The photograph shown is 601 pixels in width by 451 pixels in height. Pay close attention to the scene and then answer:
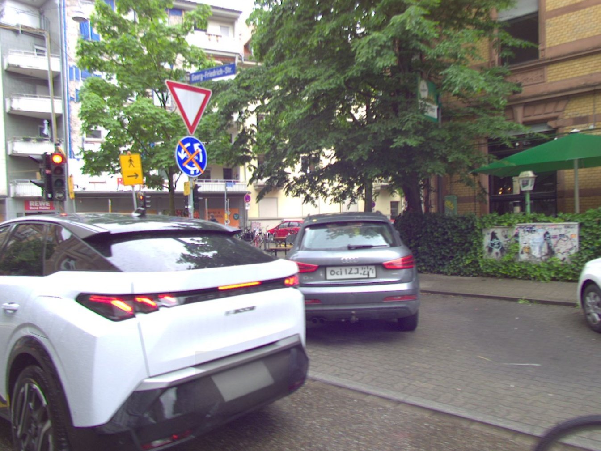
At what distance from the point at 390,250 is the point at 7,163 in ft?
106

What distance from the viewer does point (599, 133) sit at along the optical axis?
37.8ft

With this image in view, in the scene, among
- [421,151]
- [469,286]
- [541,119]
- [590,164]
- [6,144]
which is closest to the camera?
[469,286]

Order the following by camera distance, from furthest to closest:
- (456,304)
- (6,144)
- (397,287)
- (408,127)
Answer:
(6,144) > (408,127) > (456,304) > (397,287)

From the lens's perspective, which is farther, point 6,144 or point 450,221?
point 6,144

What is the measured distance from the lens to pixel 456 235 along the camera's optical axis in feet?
32.2

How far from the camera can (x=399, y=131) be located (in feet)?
27.9

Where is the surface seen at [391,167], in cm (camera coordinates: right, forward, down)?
(207, 1022, -128)

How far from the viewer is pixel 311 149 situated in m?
8.90

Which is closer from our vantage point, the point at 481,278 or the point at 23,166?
the point at 481,278

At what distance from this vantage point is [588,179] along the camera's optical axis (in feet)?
38.2

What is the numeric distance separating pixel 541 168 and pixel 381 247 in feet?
28.7

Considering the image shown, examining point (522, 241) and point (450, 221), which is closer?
point (522, 241)

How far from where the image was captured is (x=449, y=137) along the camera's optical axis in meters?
8.19

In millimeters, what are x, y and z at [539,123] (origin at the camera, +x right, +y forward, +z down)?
(6657, 12553, -2762)

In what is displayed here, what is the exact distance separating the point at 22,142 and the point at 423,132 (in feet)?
99.4

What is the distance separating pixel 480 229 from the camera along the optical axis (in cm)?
940

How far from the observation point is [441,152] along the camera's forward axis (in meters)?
10.7

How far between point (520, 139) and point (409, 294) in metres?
8.45

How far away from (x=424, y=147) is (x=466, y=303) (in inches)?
134

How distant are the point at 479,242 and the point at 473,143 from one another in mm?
1972

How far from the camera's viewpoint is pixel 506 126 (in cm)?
886

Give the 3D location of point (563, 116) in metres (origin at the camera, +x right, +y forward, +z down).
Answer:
(7.01, 12.02, -2.81)
